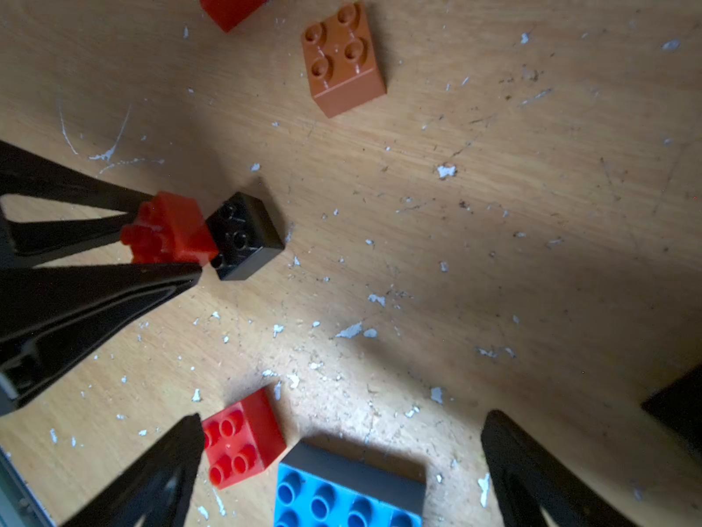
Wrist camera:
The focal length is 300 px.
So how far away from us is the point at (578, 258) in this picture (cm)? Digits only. 11.7
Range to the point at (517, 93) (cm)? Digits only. 12.6
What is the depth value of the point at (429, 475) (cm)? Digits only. 13.0
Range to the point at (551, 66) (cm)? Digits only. 12.2
